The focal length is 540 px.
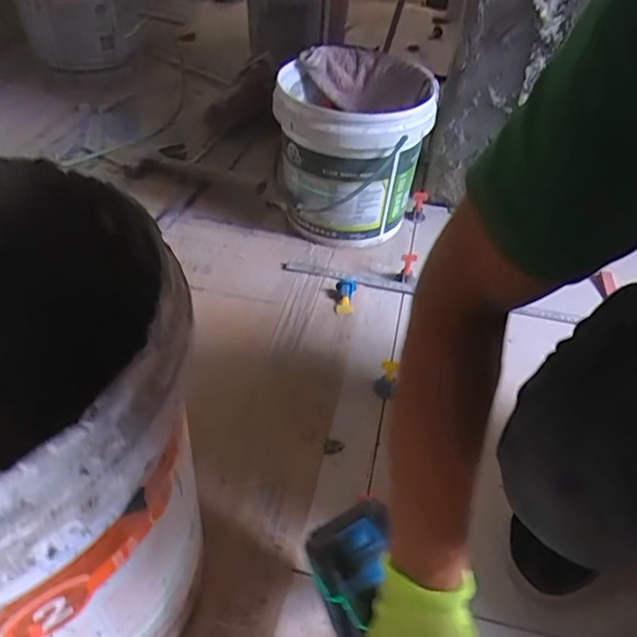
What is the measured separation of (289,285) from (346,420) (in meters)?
0.26

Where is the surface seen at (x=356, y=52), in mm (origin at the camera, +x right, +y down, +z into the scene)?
(60, -419, 857)

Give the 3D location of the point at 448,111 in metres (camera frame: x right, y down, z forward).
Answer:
(0.207, -0.330, 0.867)

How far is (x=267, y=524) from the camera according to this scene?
580 millimetres

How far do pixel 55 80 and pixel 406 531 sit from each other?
1.27 metres

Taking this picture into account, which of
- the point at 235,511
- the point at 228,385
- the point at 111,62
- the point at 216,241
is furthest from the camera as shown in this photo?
the point at 111,62

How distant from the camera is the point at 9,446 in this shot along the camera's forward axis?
1.556ft

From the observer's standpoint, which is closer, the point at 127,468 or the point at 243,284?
the point at 127,468

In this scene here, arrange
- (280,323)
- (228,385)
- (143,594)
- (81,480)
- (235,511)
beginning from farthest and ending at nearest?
1. (280,323)
2. (228,385)
3. (235,511)
4. (143,594)
5. (81,480)

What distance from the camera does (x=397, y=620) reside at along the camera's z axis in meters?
0.37

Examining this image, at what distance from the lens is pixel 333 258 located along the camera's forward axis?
34.71 inches

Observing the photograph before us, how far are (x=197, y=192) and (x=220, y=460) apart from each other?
1.820ft

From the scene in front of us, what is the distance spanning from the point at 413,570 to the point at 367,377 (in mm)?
365

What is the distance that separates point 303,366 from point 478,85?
19.86 inches

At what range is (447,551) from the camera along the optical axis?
377mm

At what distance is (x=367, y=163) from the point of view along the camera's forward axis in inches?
30.69

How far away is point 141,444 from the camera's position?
268mm

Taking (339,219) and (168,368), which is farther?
(339,219)

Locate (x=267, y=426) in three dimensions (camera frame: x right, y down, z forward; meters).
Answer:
(-0.063, 0.135, 0.676)

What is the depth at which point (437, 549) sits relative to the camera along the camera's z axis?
1.238ft

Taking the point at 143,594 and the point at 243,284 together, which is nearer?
the point at 143,594

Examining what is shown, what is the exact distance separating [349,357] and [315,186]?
0.27m

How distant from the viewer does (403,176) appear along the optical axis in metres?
0.84
